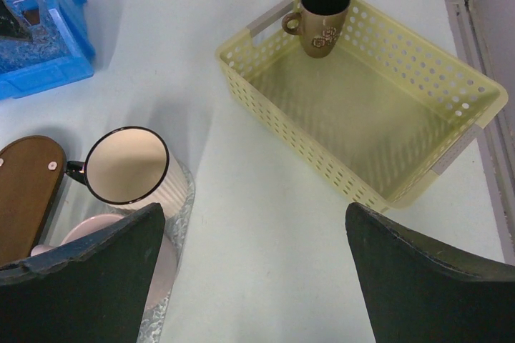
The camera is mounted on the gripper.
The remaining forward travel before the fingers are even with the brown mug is thirty-three centimetres.
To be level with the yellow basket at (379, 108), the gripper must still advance twenty-seven centimetres.
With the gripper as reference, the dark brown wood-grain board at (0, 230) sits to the left.
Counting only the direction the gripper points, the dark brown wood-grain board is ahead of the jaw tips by ten centimetres.
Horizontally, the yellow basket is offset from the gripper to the right.
